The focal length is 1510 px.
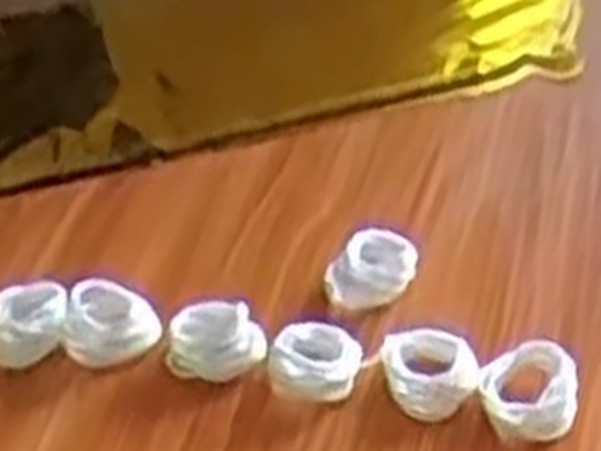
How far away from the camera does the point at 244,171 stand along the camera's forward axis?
54.2cm

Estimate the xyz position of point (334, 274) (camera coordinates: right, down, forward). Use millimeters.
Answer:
(11, 16, 492)

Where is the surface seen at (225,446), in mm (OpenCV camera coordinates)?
(-22, 65, 447)

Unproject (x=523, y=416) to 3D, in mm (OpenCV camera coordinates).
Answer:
(65, 56, 435)

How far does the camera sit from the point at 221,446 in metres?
0.447

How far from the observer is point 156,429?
0.458 meters

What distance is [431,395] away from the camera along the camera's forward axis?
45.2 centimetres

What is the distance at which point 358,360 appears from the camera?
1.531 ft

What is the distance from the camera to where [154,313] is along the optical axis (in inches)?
19.35

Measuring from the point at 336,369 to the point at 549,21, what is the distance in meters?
0.214

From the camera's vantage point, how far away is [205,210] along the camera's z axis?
53.9cm

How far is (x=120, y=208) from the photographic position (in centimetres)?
53.7

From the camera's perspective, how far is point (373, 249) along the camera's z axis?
504 millimetres

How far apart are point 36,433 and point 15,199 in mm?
106
